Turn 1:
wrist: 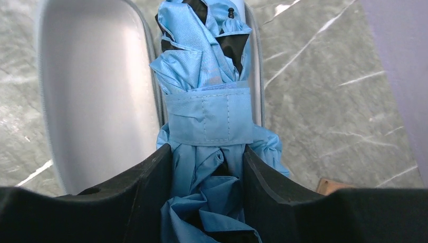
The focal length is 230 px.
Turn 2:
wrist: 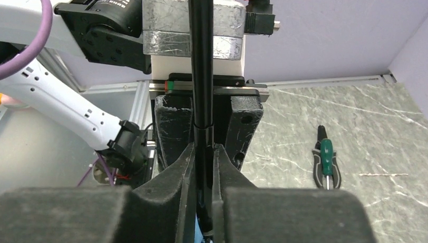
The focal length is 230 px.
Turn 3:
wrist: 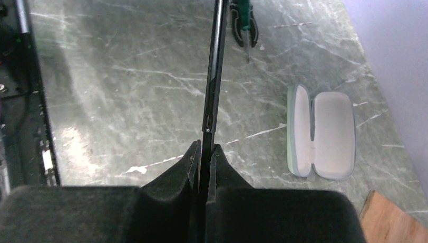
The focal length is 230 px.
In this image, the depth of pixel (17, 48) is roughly 397 mm.
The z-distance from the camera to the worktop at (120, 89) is 426 mm.
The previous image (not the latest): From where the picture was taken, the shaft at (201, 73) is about 87 mm away.
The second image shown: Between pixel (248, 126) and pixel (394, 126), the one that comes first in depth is pixel (248, 126).
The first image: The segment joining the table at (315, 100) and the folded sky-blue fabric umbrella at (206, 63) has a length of 166 mm.
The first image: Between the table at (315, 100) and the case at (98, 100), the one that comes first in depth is the case.
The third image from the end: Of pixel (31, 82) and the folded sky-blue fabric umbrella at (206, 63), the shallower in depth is the folded sky-blue fabric umbrella at (206, 63).
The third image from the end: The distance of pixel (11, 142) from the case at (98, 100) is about 70 mm.
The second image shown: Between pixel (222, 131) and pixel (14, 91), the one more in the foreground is pixel (222, 131).
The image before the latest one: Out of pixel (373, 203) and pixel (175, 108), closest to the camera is pixel (175, 108).
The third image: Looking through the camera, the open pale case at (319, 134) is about 478 mm away.
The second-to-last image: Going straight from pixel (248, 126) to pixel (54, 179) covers 613 mm.
